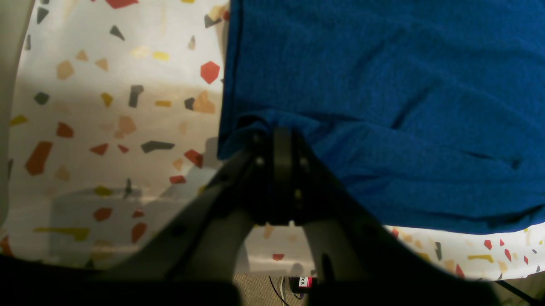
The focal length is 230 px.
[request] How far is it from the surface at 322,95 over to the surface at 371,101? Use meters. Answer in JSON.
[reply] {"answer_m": 0.040}
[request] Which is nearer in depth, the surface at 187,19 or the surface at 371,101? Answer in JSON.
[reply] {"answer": "surface at 187,19"}
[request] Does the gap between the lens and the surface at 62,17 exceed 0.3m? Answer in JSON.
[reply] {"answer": false}
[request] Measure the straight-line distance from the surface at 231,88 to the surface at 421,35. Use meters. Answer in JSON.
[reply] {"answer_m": 0.154}
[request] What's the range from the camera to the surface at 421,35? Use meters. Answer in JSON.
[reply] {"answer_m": 0.181}
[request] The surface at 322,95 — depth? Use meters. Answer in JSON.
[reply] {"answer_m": 0.170}
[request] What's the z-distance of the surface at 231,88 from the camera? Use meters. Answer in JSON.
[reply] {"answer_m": 0.161}
